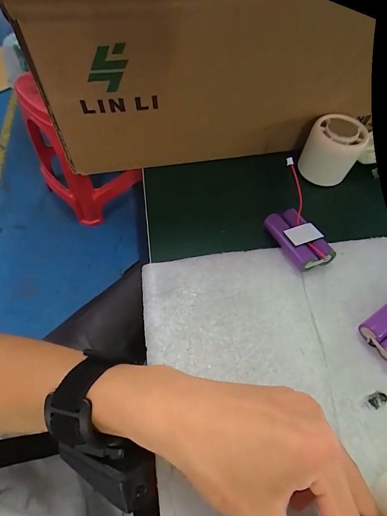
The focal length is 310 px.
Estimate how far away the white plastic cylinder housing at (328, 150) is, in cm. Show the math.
Edge pixels: (351, 117), (313, 184)
Physical size ≈ 8.5 cm
Apparent size = √((351 - 313)² + (184 - 117)²) = 77 px
Distance from the camera = focal length · physical size / apparent size = 310 · 8.5 / 77 = 34.2 cm
